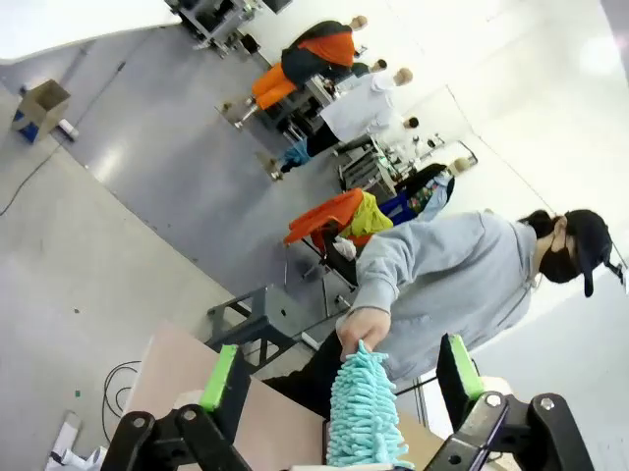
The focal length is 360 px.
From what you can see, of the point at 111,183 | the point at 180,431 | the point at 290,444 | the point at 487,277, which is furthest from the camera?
the point at 111,183

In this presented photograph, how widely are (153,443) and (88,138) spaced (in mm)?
2186

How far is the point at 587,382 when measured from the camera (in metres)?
2.38

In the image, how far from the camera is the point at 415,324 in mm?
845

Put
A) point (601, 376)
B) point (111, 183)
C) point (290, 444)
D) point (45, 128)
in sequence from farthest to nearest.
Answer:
point (601, 376)
point (111, 183)
point (45, 128)
point (290, 444)

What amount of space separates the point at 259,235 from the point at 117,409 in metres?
1.85

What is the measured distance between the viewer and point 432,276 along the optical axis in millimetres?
843

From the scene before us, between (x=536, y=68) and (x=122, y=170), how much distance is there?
20.728 feet

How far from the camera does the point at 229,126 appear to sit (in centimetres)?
343.5

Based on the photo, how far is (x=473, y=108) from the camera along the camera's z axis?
564.4cm

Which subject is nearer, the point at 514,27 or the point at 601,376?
the point at 601,376

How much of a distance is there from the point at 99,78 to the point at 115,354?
1975 millimetres

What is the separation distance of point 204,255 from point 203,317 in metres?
0.46

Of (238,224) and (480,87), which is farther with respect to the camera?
(480,87)

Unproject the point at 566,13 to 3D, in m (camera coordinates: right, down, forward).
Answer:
(4.157, -3.762, 3.909)

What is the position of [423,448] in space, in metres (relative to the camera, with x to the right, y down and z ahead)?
(0.239, 0.459, 0.670)

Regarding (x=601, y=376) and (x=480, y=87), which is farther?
(x=480, y=87)

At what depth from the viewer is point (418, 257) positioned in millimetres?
734

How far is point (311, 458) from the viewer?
62.1 cm

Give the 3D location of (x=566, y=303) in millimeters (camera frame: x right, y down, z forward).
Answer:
(1552, 387, 1793)

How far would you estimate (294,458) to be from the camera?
587 mm

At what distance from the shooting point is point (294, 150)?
3596 millimetres

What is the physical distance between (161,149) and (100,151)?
0.57 m
